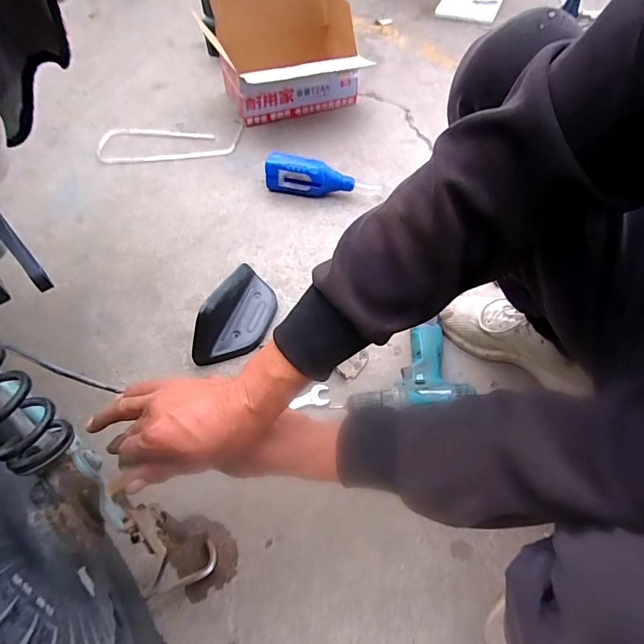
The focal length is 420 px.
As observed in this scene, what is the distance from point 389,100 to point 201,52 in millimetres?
625

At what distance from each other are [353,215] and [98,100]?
79.5 centimetres

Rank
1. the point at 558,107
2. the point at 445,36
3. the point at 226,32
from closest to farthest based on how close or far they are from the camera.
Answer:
1. the point at 558,107
2. the point at 226,32
3. the point at 445,36

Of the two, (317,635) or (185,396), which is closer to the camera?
(185,396)

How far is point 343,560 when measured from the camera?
1.683ft

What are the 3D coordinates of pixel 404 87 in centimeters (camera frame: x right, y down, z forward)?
(22.8, -64.2, 116.7)

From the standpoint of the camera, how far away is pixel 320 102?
1.085 m

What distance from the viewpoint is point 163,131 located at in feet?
3.455

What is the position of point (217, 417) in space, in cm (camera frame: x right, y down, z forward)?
(-8.3, 7.7, 33.3)

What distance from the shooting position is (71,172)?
3.182ft

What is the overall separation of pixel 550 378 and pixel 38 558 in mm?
636

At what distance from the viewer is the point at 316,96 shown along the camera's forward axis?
3.510ft

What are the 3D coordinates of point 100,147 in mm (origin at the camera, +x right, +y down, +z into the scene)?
(-531, -418, 1011)

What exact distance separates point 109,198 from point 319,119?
55.6 centimetres

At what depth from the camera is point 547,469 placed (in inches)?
9.79

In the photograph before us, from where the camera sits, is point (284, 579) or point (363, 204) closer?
point (284, 579)

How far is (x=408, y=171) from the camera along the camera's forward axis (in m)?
0.990

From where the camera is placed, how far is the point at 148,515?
359 millimetres

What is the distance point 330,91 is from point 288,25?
22.0 centimetres

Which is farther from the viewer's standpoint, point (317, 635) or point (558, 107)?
point (317, 635)

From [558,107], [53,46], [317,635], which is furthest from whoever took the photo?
[53,46]

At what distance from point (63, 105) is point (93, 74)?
174mm

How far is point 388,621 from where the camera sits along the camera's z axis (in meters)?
0.483
